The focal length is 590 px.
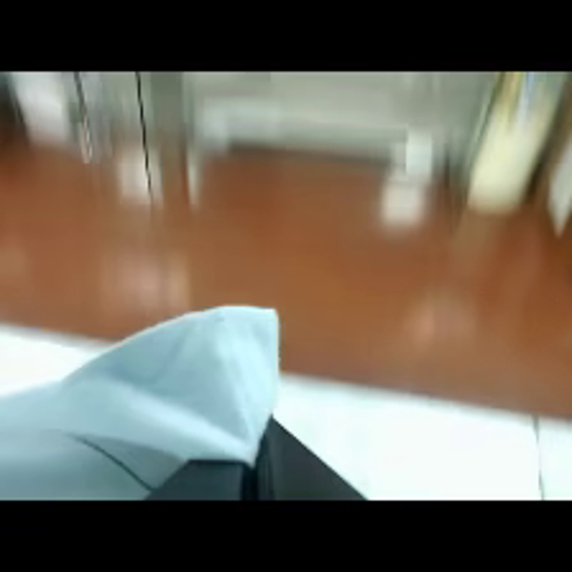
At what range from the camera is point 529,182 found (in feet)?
3.564

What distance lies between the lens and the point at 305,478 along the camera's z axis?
14.3 centimetres
